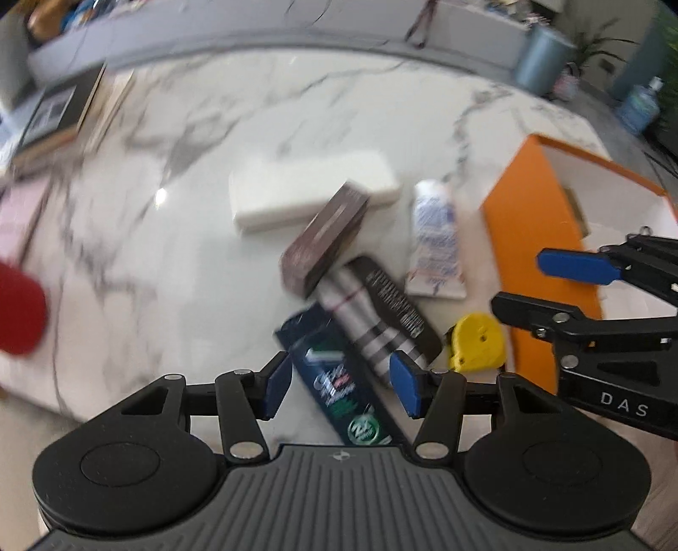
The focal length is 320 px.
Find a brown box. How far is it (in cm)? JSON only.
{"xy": [324, 237], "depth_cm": 22.8}
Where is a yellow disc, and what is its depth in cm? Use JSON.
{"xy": [477, 341], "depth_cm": 24.8}
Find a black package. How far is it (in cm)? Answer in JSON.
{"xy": [373, 314], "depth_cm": 24.6}
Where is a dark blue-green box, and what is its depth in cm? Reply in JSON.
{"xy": [339, 394], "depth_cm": 21.4}
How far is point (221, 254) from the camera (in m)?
0.279
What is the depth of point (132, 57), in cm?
114.7
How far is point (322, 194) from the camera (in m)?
0.277
